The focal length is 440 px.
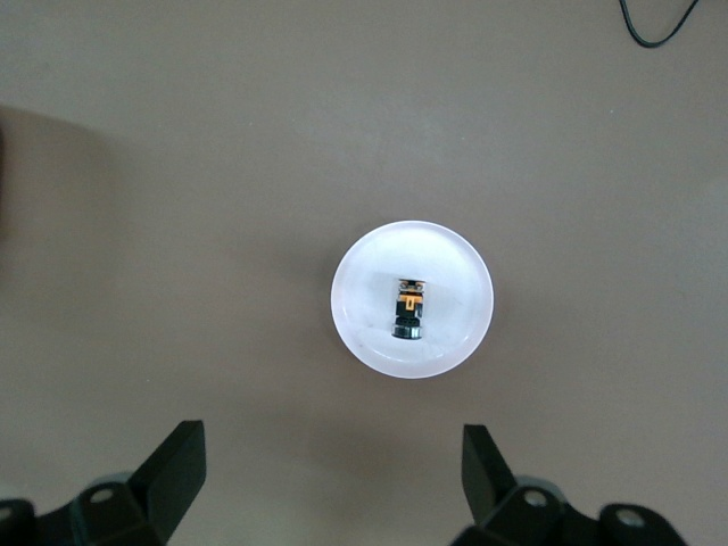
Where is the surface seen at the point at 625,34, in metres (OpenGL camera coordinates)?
(0.276, 0.256, -0.465)

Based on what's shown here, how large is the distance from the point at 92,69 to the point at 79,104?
1.69 inches

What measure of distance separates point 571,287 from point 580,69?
0.786ft

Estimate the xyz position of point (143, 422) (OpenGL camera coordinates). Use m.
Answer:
(-0.294, -0.195, -0.577)

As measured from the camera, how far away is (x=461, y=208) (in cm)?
50.5

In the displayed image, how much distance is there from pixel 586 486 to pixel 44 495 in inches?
28.50

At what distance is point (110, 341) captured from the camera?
22.11 inches

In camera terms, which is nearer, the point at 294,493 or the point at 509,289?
the point at 509,289

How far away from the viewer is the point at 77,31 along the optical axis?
503mm

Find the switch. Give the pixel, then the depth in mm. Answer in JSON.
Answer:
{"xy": [410, 307], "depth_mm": 492}

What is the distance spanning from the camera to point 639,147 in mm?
481

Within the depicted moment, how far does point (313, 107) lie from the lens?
0.50 metres

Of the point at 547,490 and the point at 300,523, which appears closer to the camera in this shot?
the point at 547,490

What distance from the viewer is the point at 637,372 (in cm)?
52.0

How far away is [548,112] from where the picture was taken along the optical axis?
48.2 cm

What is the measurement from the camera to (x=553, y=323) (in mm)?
518

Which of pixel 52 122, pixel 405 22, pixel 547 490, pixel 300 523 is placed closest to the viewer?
pixel 547 490

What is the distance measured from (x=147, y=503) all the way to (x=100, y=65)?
559 millimetres
